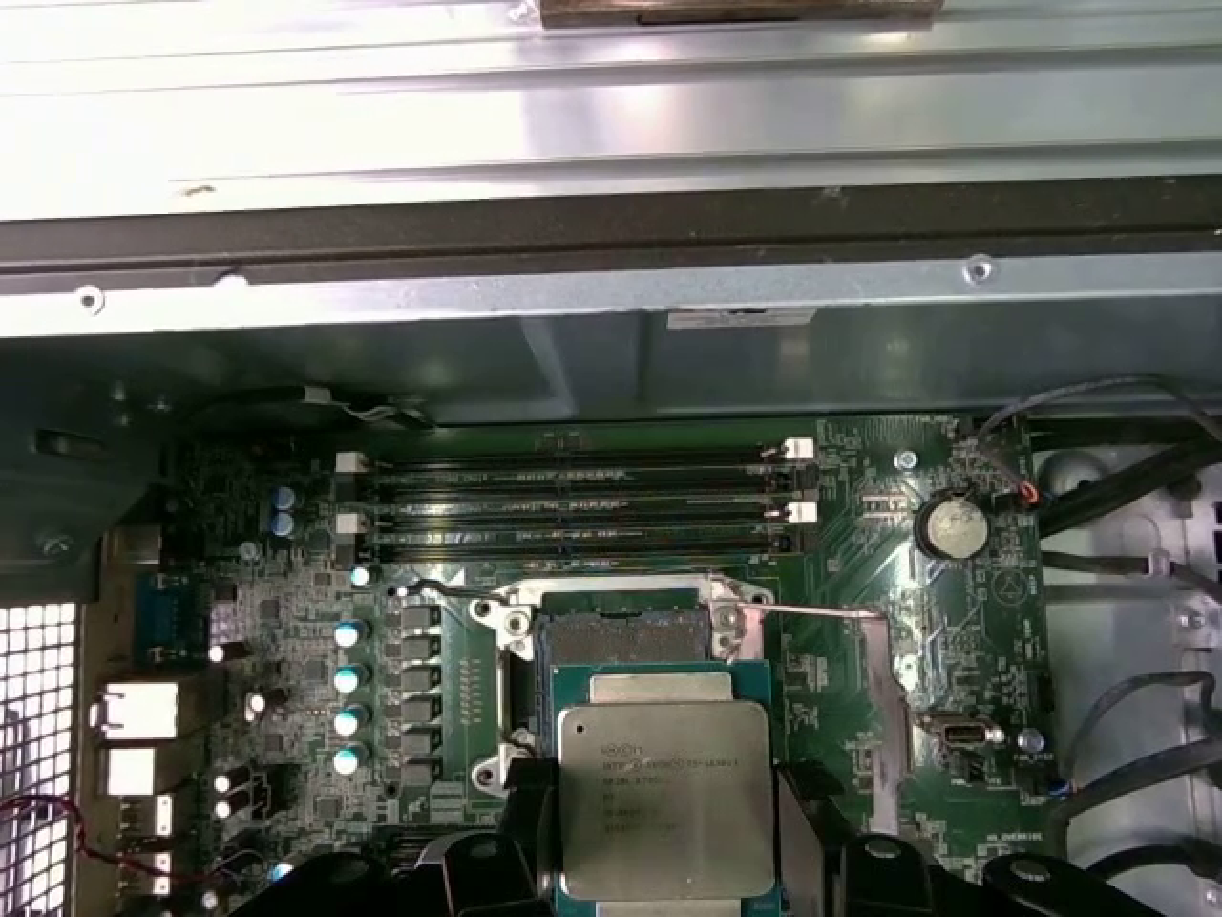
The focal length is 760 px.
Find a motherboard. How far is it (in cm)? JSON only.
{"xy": [409, 602], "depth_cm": 25.9}
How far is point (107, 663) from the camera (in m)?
0.236
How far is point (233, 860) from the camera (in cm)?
24.7
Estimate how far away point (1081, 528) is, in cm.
27.0
